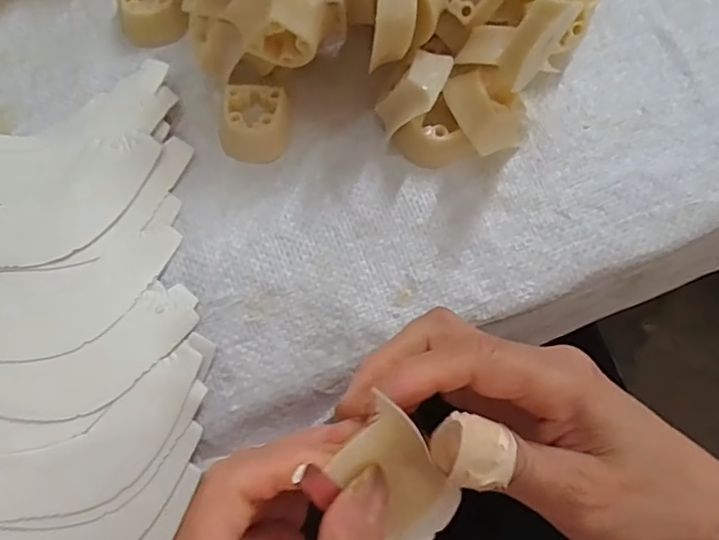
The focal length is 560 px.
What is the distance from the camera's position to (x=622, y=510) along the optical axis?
0.575 feet

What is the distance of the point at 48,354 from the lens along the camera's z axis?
0.24 meters

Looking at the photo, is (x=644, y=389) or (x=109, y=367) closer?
(x=109, y=367)

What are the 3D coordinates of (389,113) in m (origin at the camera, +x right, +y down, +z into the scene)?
(0.015, -0.078, 0.283)

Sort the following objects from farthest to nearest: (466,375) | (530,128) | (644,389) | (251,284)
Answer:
1. (644,389)
2. (530,128)
3. (251,284)
4. (466,375)

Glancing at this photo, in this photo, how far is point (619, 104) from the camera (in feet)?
1.02

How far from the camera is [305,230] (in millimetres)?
280

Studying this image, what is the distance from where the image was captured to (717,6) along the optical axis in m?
0.33

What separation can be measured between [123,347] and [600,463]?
0.20 m

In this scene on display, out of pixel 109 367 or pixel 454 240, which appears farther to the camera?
pixel 454 240

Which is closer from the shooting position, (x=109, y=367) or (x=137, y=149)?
(x=109, y=367)

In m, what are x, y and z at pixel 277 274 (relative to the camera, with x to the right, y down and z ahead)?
(-0.041, 0.002, 0.272)

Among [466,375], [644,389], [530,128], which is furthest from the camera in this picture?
[644,389]

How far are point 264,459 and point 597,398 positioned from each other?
0.353 ft

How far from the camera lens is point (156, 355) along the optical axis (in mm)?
250

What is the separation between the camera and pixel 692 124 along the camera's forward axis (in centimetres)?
30.8

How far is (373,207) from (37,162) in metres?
0.18

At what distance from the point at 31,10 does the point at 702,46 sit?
0.38m

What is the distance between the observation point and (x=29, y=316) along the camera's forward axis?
251mm

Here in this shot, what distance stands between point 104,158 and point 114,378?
0.11 metres

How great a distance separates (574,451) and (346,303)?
0.398ft

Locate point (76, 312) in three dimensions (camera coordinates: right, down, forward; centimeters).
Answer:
(-13.4, 2.0, 25.2)

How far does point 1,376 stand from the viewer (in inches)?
9.47
